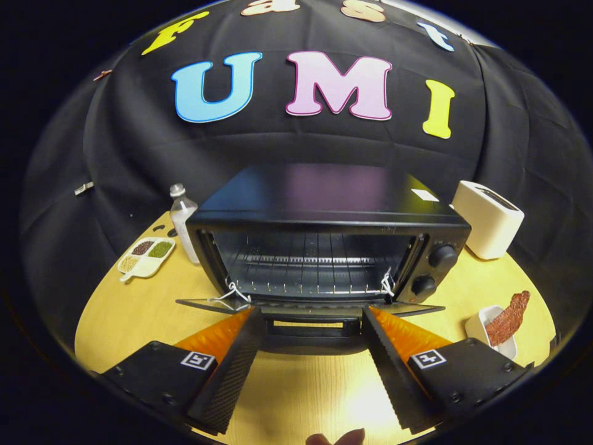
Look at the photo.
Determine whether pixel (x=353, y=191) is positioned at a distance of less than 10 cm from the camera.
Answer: no
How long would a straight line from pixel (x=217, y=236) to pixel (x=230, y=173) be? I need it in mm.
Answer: I get 484 mm.
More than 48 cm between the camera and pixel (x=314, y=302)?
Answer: no
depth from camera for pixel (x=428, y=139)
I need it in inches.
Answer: That's 23 in.
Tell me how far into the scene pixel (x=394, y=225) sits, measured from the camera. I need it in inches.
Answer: The camera is 7 in from pixel (x=394, y=225).
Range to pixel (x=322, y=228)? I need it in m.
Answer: Roughly 0.19 m from the viewpoint.
